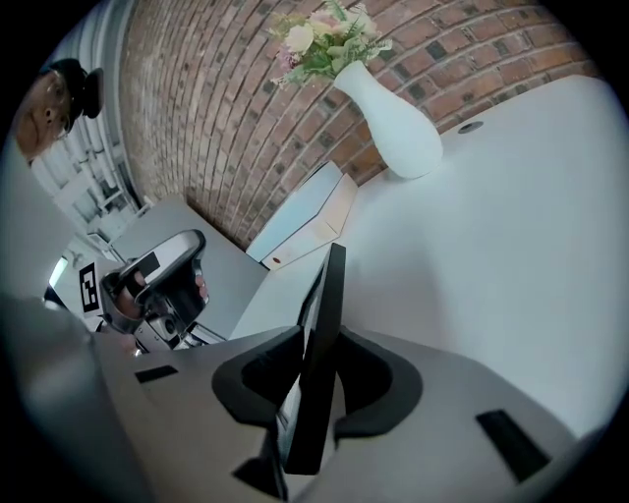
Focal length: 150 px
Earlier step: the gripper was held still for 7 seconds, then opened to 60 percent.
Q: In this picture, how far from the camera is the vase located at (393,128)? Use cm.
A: 17.2
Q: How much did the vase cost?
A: The photo doesn't show what the vase cost, so I can't tell.
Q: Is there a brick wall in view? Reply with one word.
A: Yes
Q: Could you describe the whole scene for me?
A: A gripper with black fingers reaches over a white tabletop beside a brick wall. A white vase of flowers and a pale blue and white box-like item stand near the wall. On the left are a person wearing a dark cap and a hand holding another device.
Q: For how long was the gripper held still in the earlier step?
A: 7 seconds
